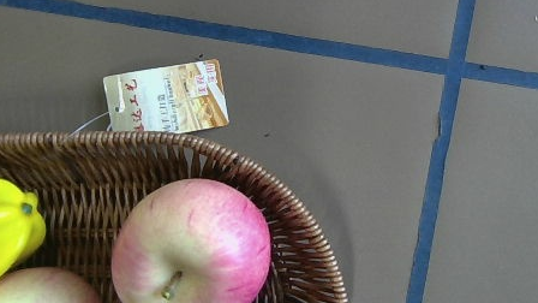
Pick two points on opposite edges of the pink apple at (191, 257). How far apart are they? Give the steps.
Physical size ≈ 7.6 cm
Edge pixels: (129, 216), (253, 299)
Apparent size = √((253 - 129)² + (299 - 216)²) = 149 px
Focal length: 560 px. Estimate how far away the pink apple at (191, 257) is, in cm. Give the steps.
Depth = focal length · physical size / apparent size = 560 · 7.6 / 149 = 28.6 cm
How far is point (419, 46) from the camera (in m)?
0.345
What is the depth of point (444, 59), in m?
0.344
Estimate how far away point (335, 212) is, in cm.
35.3
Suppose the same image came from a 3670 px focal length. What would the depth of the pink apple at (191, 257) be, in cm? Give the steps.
Depth = focal length · physical size / apparent size = 3670 · 7.6 / 149 = 187.2 cm
